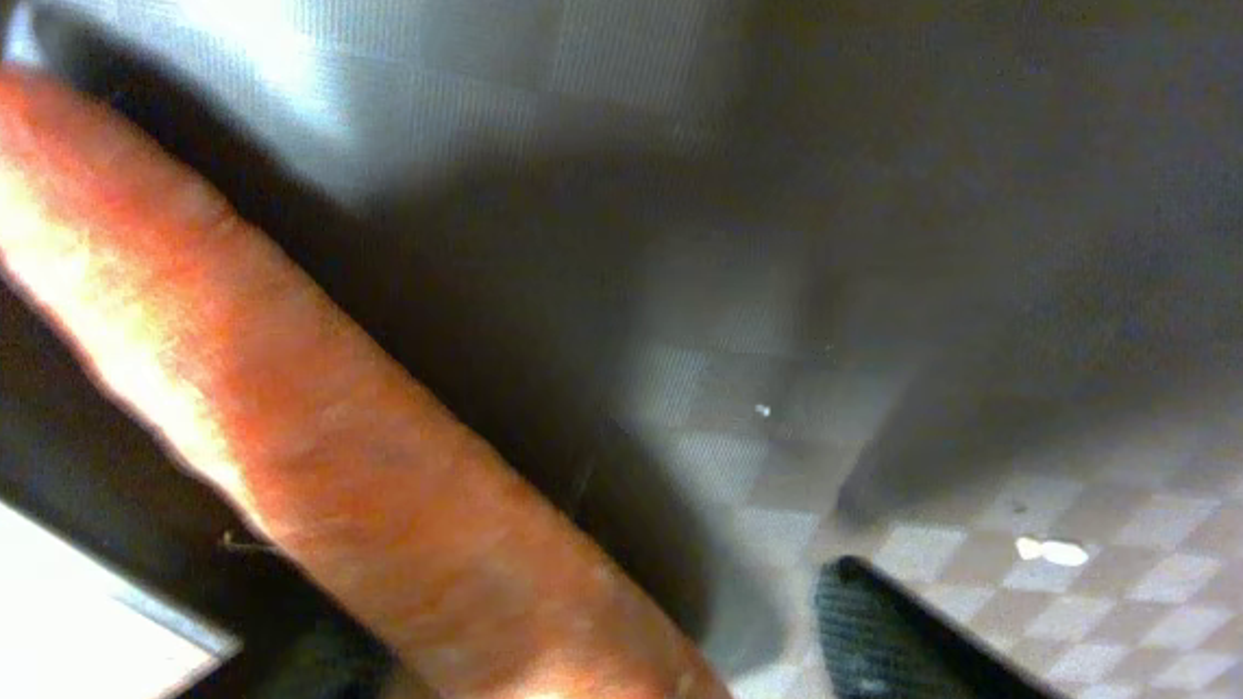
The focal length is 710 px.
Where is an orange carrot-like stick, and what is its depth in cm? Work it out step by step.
Location: (210, 336)
Edges: (243, 511), (387, 357)
Apparent size = √((387 - 243)² + (511 - 357)²) = 211 px
Physical size ≈ 2.0 cm
Distance from the camera = focal length · physical size / apparent size = 710 · 2.0 / 211 = 6.7 cm
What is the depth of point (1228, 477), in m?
0.104
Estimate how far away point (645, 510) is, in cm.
9.8
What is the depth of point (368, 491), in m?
0.070
